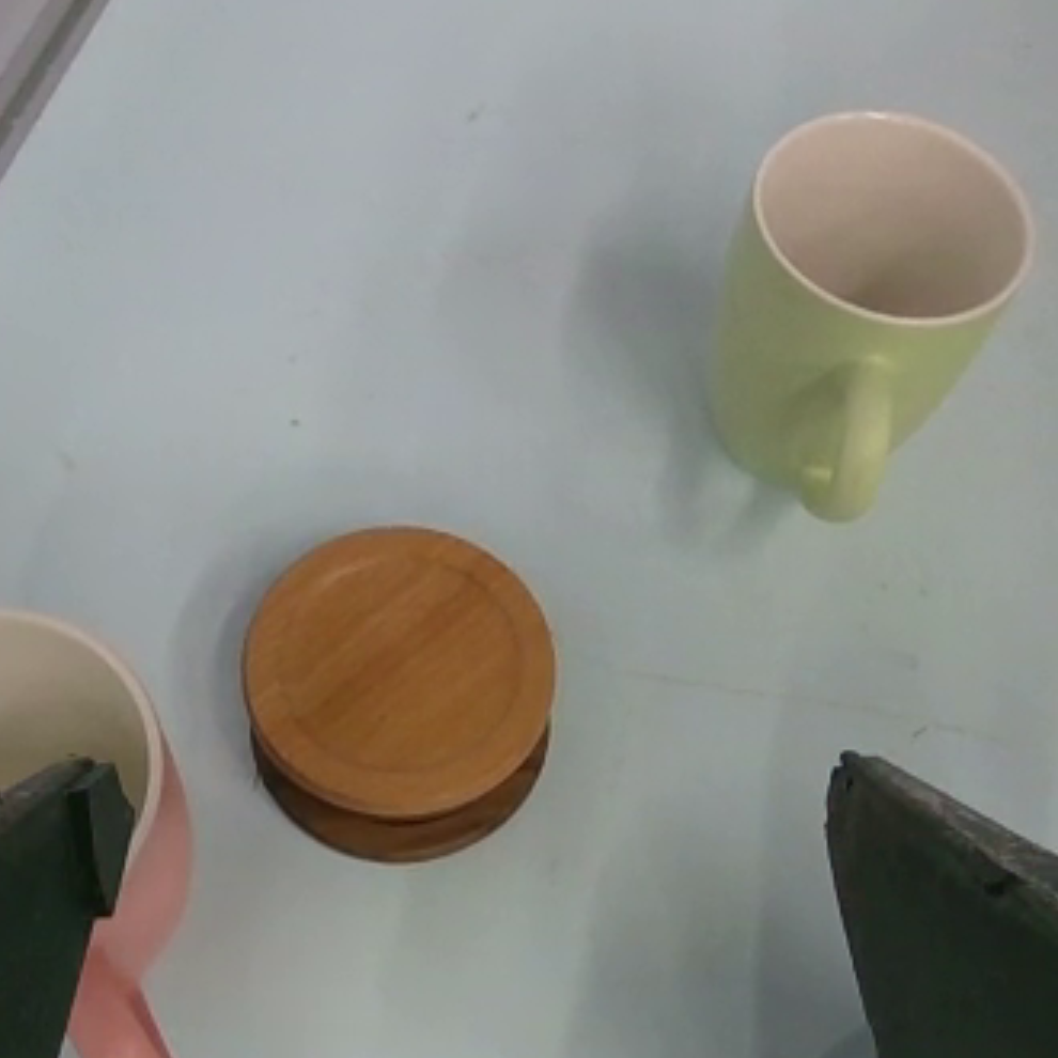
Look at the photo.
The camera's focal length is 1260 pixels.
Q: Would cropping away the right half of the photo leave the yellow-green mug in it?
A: No
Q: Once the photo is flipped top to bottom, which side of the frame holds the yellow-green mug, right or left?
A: Right
